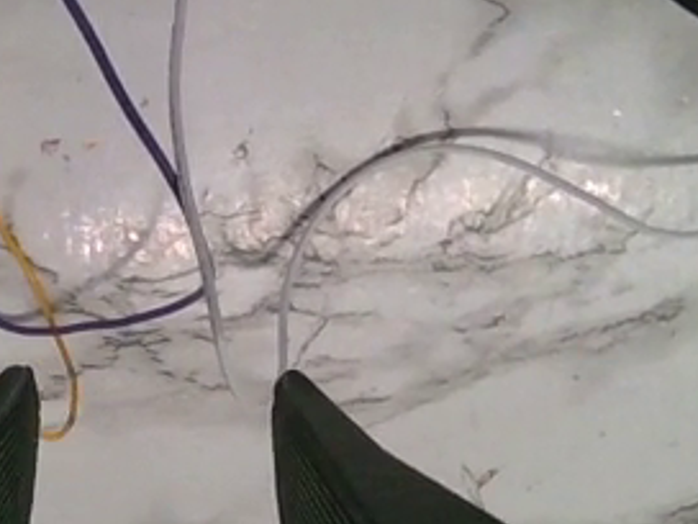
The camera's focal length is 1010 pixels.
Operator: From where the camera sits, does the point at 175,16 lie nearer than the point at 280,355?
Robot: yes
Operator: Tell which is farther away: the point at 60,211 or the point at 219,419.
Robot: the point at 219,419
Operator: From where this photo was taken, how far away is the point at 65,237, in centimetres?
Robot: roughly 20.5 centimeters
